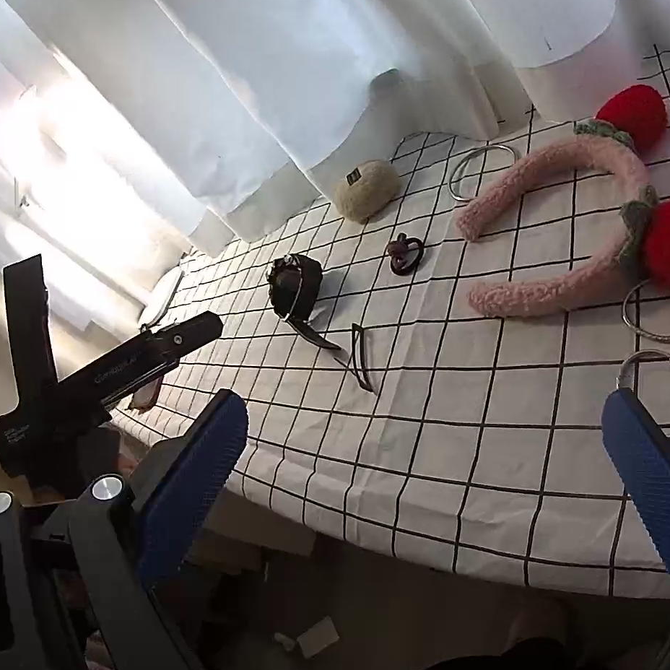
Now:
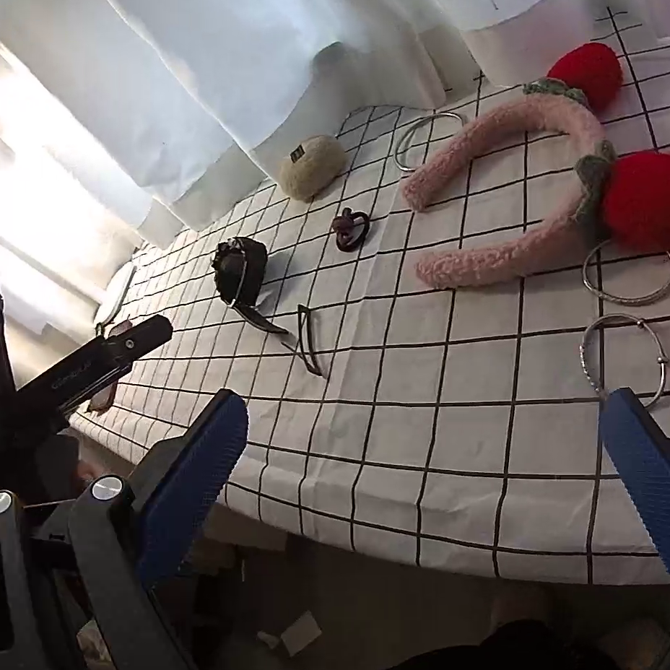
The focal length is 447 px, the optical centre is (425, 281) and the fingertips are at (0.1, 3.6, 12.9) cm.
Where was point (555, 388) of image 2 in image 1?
[592, 415]
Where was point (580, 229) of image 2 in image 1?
[623, 270]
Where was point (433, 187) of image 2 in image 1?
[486, 219]
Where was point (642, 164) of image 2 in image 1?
out of view
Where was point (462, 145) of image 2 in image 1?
[514, 180]
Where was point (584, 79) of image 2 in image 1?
[631, 121]
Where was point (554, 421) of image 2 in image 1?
[589, 445]
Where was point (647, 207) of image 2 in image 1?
out of view
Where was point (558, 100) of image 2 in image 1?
[606, 143]
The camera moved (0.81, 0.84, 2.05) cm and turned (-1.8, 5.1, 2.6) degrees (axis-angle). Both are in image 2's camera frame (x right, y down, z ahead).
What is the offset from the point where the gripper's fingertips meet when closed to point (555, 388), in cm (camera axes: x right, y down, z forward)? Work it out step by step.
In image 1: (592, 415)
Lens distortion: too large to triangulate
Depth by eye ≈ 21.3 cm
Right of the camera ≈ 6.5 cm
Down from the camera ≈ 5.4 cm
Offset = (right, down, depth) − fingertips = (6.5, 5.4, 21.3) − (0.1, 3.6, 12.9) = (6.4, 1.8, 8.4) cm
Is that point where the fingertips would close? no
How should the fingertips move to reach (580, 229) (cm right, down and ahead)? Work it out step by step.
In image 1: (623, 270)
Lens distortion: large, but it has little effect on this depth
Corrected for the turn = (623, 270) rotated by (1.8, -5.1, -2.6) degrees = (576, 249)
Shift in y = 249 − 229 = 20 px
Pixels from centre = 249 − 281 = -32 px
Depth = (focal length × move down − pixels from centre × move ahead) ÷ shift = (447 × 0.84 − (-32) × 2.05) ÷ 20 = (375.48 − (-65.6)) ÷ 20 = 441.08 ÷ 20 = 22.1 cm
Right of the camera ≈ 8.1 cm
Down from the camera ≈ -2.7 cm
Offset = (right, down, depth) − fingertips = (8.1, -2.7, 22.1) − (0.1, 3.6, 12.9) = (8.0, -6.3, 9.2) cm
Is that point where the fingertips would close? no
